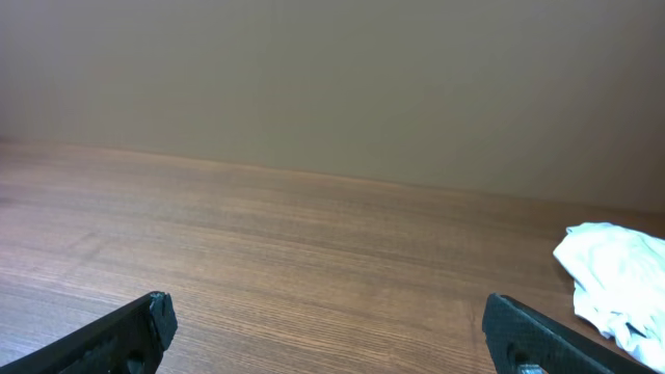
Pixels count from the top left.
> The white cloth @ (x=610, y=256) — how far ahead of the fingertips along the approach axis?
23 cm.
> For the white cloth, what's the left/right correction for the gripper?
Right by 31 cm.
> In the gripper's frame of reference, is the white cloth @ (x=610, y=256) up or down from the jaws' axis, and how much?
Down by 15 cm.
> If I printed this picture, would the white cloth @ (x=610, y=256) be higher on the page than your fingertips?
Yes.
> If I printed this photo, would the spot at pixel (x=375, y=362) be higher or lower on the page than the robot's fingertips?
Lower.
